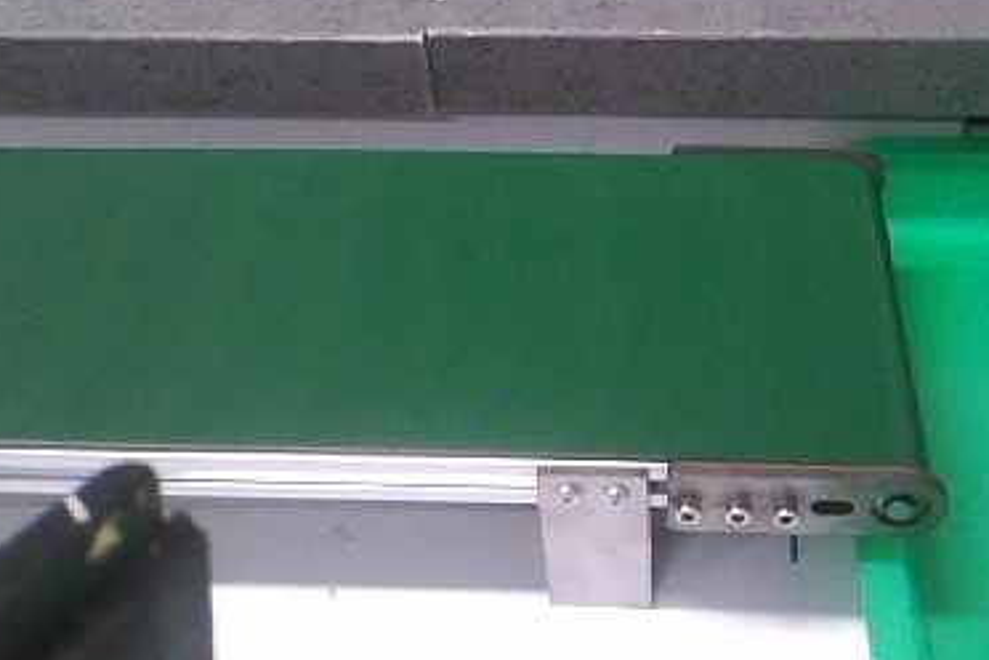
Question: How far forward is the silver rail bracket at (599, 544), measured from the fingertips along where the gripper points (millimetres)? No need to be exact. Number only.
Answer: 245

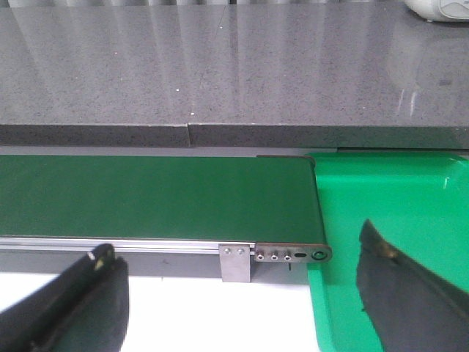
Question: How far forward is the silver rail bracket at (235, 256), measured from the fingertips along where the gripper points (millimetres)? No need to be exact. Number only.
Answer: 239

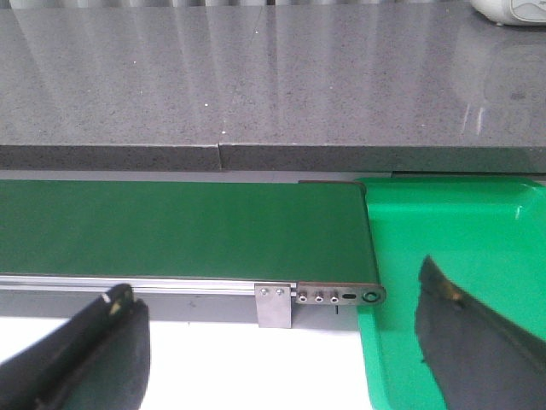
Question: How far forward is the silver rail bracket at (274, 298), measured from the fingertips along where the gripper points (millimetres)? No need to be exact. Number only.
Answer: 239

